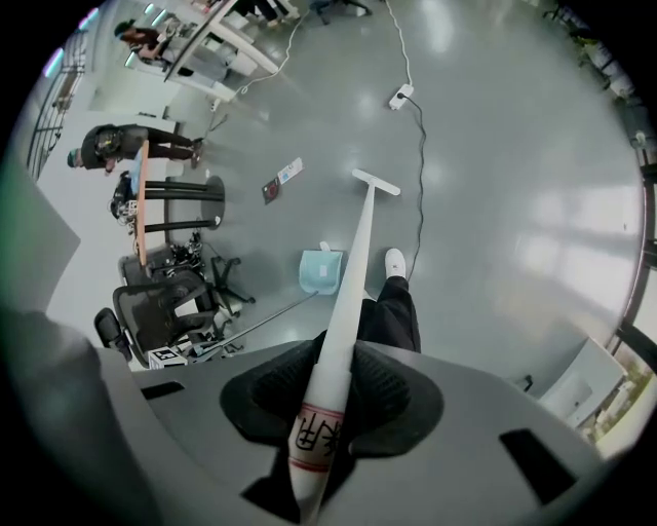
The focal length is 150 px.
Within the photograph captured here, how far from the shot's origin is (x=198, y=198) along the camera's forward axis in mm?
1077

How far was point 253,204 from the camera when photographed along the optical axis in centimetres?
114.1

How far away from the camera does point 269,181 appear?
40.75 inches

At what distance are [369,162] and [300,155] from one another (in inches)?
18.42

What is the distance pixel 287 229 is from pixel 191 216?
69.76 inches

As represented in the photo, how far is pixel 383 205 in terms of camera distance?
2.557 ft

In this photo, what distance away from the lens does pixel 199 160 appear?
4.650 feet

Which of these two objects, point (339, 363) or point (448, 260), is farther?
point (448, 260)

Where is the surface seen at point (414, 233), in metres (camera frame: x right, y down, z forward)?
(0.435, -0.156, 0.746)

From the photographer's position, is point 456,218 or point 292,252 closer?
point 456,218

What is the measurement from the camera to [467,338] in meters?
0.705

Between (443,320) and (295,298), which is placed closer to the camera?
(443,320)

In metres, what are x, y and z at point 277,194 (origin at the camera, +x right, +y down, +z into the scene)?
(-0.382, -0.495, 1.027)

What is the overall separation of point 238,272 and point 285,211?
0.819m

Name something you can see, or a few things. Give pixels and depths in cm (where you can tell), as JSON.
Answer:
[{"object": "white broom handle", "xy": [331, 361]}, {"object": "dustpan", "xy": [320, 272], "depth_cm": 96.3}]

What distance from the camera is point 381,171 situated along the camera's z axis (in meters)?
0.743

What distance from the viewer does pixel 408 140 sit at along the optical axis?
0.646m

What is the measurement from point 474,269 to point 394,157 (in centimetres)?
73.1
